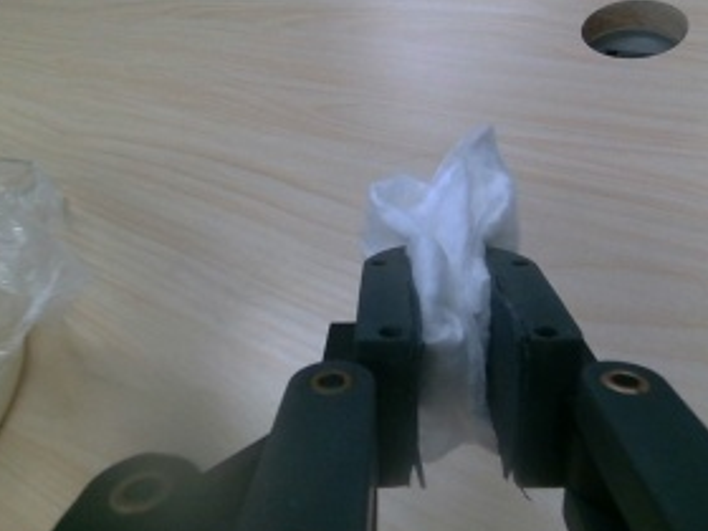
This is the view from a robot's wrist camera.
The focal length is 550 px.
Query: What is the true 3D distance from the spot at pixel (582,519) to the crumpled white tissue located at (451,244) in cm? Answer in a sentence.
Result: The distance from the spot at pixel (582,519) to the crumpled white tissue located at (451,244) is 5.4 cm.
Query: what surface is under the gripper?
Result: A light wood-grain tabletop with a round hole in it.
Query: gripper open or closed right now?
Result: It's partly closed, with the jaws clamped on something soft and white.
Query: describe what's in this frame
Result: A black two-finger gripper holds a crumpled white tissue over a light wood-grain table, with some clear plastic at the left edge and a round hole in the tabletop at the top right.
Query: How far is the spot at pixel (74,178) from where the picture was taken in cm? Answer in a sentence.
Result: Looking through the camera, the spot at pixel (74,178) is about 31.8 cm away.
